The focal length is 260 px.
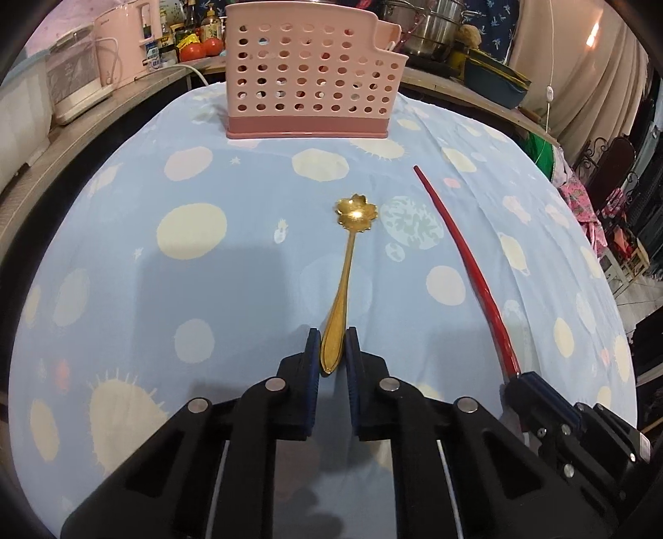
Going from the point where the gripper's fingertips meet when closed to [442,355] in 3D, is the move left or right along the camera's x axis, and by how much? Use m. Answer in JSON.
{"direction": "right", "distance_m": 0.062}

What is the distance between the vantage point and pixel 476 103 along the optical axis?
0.481m

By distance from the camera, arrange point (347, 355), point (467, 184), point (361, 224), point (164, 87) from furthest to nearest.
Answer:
point (164, 87) → point (467, 184) → point (361, 224) → point (347, 355)

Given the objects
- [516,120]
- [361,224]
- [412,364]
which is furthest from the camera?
[516,120]

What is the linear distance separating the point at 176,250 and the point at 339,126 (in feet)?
0.667

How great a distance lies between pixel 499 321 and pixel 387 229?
0.331 ft

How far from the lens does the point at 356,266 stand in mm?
154

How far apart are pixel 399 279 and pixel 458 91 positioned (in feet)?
2.093

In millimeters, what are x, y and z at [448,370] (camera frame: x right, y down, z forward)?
(64, 56, 123)

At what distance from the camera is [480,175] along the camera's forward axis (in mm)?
252

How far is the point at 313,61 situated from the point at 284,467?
0.294 m

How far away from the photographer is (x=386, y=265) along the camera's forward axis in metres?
0.158

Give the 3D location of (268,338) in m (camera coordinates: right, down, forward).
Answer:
(-0.032, 0.035, 0.123)

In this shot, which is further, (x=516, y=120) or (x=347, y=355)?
(x=516, y=120)

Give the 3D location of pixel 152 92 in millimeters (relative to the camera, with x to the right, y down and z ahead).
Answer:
(-314, -308, 278)

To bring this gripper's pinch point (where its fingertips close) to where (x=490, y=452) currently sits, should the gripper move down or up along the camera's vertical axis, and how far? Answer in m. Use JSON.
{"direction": "down", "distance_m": 0.018}

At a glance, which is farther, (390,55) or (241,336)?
(390,55)

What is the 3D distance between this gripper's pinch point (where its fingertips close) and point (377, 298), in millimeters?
34

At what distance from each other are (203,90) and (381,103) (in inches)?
12.78

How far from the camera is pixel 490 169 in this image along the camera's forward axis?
0.272 metres

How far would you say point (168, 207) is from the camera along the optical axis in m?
0.162

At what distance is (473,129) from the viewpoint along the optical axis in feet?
1.192

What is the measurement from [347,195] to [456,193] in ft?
0.372

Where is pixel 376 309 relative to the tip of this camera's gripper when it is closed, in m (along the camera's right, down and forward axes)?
(0.025, -0.013, 0.009)

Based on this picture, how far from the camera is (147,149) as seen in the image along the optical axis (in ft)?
0.672

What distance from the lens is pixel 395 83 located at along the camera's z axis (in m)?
0.216

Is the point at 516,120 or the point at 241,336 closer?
the point at 241,336
